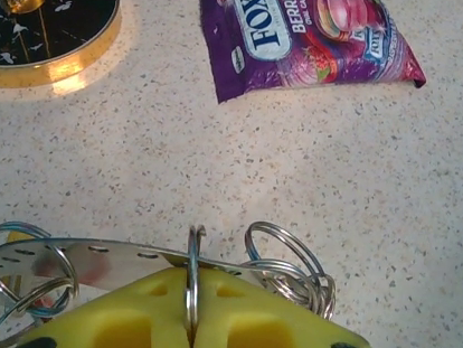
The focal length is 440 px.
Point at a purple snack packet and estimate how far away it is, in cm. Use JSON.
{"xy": [305, 30], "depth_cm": 33.6}
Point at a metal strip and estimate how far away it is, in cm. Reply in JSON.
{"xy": [86, 261], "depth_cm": 11.3}
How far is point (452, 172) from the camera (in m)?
0.303
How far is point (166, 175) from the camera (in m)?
0.287
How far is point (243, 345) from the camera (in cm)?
7.3
